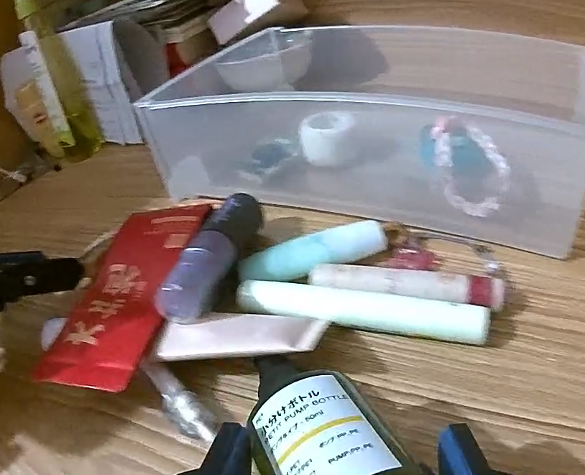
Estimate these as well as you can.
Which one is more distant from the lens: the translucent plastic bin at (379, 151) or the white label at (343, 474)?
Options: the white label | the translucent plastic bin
the translucent plastic bin
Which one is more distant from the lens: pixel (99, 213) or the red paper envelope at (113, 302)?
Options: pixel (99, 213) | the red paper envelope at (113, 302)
pixel (99, 213)
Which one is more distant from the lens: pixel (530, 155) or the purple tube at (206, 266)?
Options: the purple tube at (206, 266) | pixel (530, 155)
the purple tube at (206, 266)
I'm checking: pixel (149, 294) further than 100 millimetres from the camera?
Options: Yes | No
Yes
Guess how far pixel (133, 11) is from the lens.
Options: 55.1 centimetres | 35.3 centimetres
35.3 centimetres
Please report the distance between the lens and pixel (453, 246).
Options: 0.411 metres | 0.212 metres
0.212 metres
